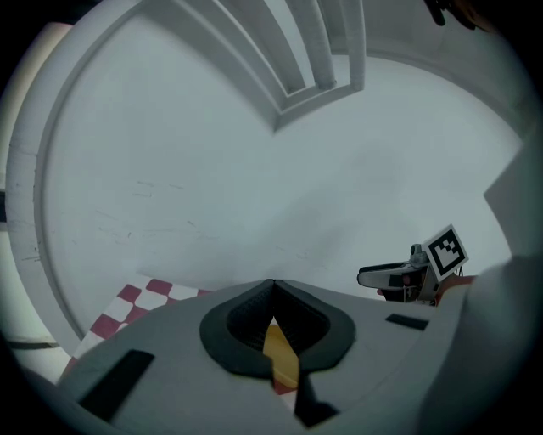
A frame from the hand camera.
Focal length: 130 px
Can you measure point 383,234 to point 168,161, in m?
~0.920m
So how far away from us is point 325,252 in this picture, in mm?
~609mm
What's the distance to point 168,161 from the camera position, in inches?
~13.5in
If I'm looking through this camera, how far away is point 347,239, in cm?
~56.5cm
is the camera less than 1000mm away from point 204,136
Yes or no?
Yes
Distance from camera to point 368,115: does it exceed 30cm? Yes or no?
Yes
